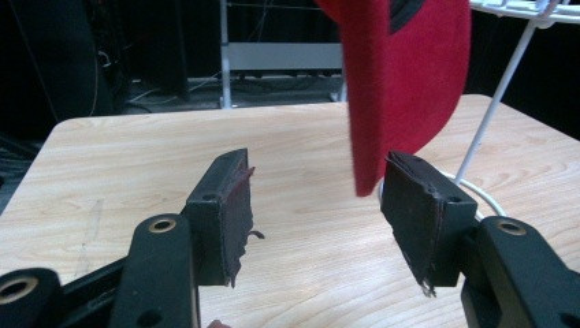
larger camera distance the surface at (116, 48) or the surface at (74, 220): the surface at (116, 48)
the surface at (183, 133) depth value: 411 mm
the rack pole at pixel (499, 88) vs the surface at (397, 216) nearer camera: the surface at (397, 216)
